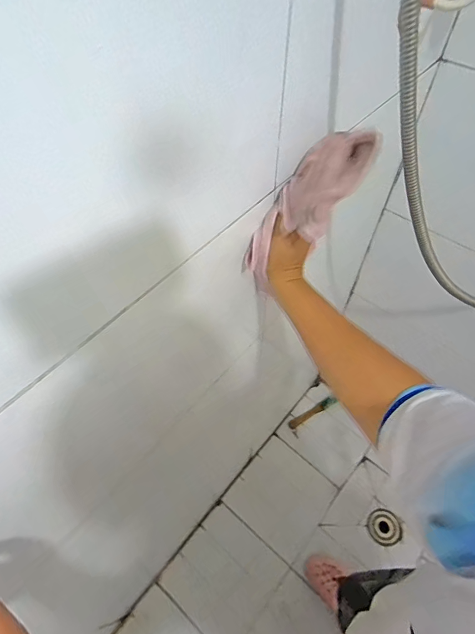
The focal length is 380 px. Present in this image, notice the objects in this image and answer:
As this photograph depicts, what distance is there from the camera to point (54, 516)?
104.3cm

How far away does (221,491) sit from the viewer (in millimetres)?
1303

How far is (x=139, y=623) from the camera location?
42.91 inches

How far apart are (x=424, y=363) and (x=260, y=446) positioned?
0.635m

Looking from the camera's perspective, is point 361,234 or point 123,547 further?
point 123,547

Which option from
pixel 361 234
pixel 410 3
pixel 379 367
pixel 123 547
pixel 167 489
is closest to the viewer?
pixel 410 3

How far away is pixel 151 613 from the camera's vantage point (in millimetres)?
1109

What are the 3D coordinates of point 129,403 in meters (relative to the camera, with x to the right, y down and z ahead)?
(-0.363, 0.290, 1.282)

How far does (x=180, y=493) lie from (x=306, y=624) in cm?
52.5

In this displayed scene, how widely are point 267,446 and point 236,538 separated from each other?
0.314m

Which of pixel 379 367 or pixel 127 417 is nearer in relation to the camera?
pixel 379 367

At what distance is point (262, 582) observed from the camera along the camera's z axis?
118.8cm

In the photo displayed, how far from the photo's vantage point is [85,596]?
3.437 feet

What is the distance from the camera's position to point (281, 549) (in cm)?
122.7

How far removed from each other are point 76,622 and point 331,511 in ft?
2.630

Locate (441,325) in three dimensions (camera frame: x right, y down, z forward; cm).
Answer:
(53.9, 2.3, 101.4)

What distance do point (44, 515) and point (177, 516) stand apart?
410 mm

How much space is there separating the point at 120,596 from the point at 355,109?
54.05 inches

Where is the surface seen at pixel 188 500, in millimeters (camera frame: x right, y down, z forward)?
(-163, 607, 1270)

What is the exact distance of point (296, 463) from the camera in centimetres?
137.6

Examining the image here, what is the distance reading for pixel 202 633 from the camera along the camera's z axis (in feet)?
3.630

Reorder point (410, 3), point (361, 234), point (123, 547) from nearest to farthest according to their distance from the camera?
point (410, 3)
point (361, 234)
point (123, 547)
